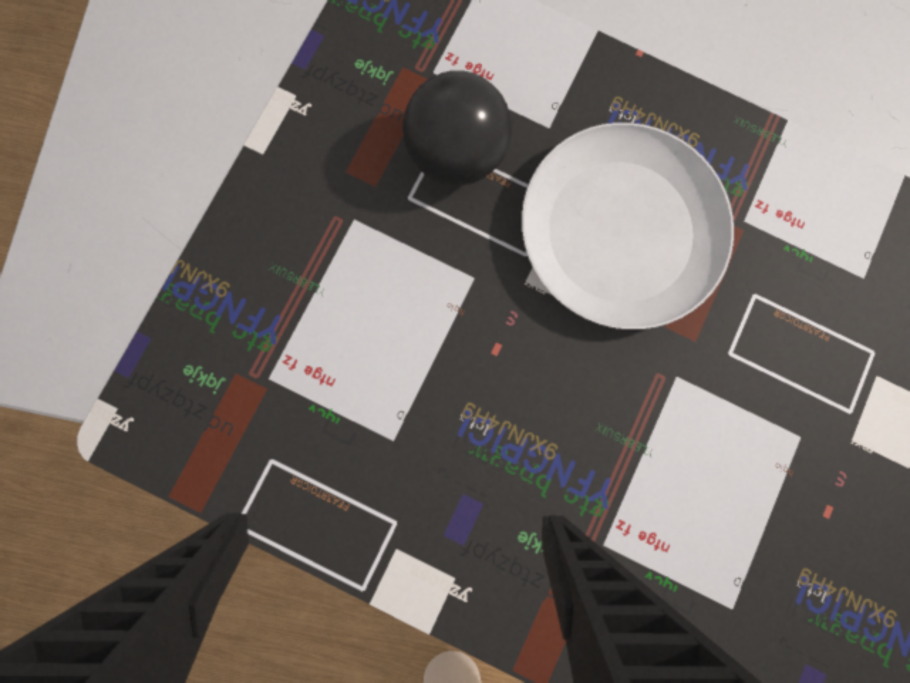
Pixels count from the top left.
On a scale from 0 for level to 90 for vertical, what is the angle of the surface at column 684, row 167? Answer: 37°
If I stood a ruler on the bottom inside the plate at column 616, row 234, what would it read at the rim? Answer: 1.5 cm
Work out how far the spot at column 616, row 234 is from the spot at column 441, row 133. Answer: 13.5 cm
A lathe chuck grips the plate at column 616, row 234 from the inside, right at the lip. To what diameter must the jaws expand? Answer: 13.2 cm
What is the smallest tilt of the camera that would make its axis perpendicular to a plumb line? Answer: 82°
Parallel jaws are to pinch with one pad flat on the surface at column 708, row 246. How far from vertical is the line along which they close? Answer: 33°
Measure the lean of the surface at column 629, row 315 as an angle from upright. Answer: 56°
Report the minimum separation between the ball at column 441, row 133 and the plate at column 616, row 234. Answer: 2.2 cm
